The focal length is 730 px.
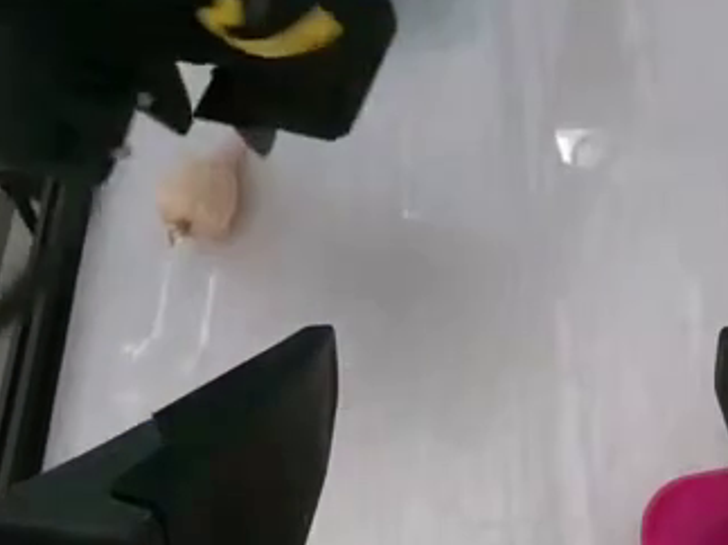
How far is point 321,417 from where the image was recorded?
9.8cm

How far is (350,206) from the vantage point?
0.390 metres

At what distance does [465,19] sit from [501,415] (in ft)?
0.736

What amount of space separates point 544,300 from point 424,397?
0.228ft

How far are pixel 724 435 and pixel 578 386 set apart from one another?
0.061 m

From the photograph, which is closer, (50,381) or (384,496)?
(384,496)

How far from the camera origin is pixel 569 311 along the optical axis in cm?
31.7

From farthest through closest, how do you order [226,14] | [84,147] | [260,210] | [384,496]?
[260,210] → [384,496] → [226,14] → [84,147]

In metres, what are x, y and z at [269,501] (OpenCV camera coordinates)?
(-0.010, 0.025, 0.082)

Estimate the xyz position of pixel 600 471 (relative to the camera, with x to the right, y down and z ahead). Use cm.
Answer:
(9.5, 8.0, 28.6)

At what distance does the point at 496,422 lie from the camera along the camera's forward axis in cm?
31.3

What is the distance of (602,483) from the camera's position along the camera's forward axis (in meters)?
0.285

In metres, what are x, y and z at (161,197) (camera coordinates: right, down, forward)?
(-0.104, -0.040, 0.397)

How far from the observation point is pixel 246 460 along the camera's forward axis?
0.251ft

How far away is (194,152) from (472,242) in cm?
19.3

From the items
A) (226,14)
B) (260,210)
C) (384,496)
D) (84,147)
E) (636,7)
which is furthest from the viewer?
(260,210)

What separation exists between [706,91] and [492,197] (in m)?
0.114

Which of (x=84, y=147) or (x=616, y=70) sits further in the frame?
(x=616, y=70)

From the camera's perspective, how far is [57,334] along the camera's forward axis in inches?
17.42

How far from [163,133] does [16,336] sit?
0.144 metres

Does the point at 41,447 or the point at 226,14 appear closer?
the point at 226,14

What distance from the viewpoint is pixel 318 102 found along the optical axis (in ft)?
0.830

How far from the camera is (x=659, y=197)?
316mm
